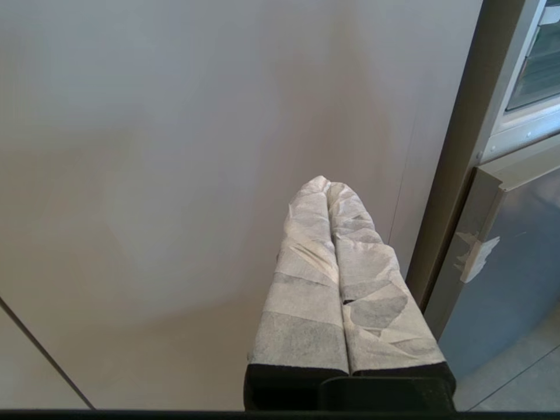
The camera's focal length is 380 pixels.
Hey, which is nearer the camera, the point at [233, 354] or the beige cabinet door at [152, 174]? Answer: The beige cabinet door at [152, 174] sits closer.
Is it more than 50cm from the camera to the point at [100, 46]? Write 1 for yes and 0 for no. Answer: 0
